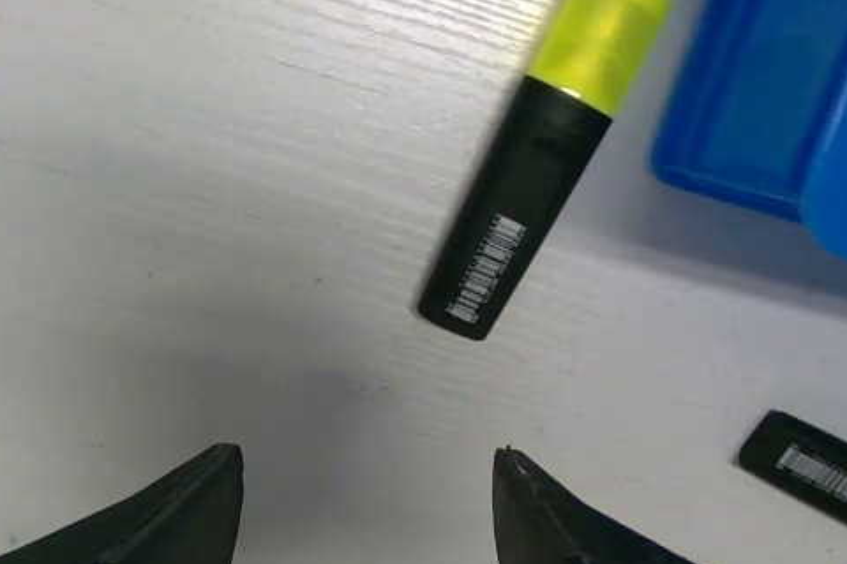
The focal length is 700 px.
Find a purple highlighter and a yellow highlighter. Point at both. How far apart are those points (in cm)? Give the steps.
Purple highlighter: pixel (832, 474), depth ≈ 23.7 cm
Yellow highlighter: pixel (572, 90), depth ≈ 18.1 cm
Offset across the image ≈ 15.1 cm
Depth offset = 23.7 − 18.1 = 5.6 cm
Distance = √(offset across the image² + depth offset²) = √(15.1² + 5.6²) = 16.1 cm
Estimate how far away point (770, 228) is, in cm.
21.5
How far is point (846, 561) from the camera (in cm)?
26.9
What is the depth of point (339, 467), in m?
0.239
